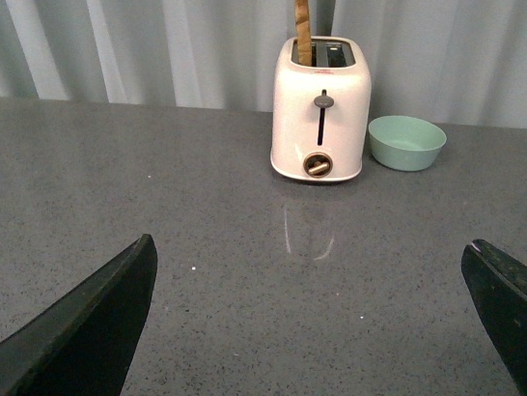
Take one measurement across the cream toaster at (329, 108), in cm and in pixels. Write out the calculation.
Actual size ≈ 12.4 cm
Edge pixels: (273, 106), (367, 111)
Size in pixels = √((367 - 273)² + (111 - 106)²) = 94 px
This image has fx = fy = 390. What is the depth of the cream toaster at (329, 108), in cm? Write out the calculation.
Distance = focal length · actual size / size in pixels = 390 · 12.4 / 94 = 51.4 cm
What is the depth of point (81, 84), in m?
0.82
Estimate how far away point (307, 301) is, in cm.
38.6
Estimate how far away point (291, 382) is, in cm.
31.6
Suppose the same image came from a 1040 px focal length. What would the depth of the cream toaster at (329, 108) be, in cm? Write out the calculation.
Distance = focal length · actual size / size in pixels = 1040 · 12.4 / 94 = 137.2 cm
